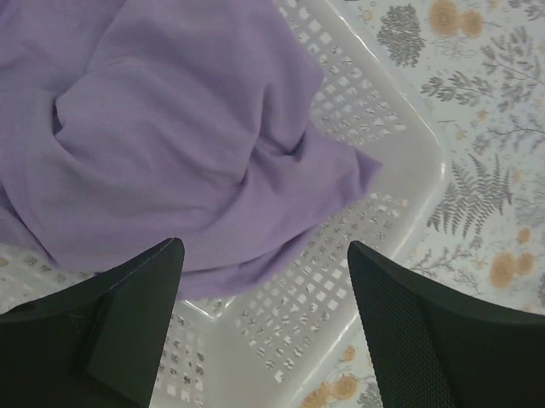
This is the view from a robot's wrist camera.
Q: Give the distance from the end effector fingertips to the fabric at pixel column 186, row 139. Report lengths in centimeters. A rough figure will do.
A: approx. 9 centimeters
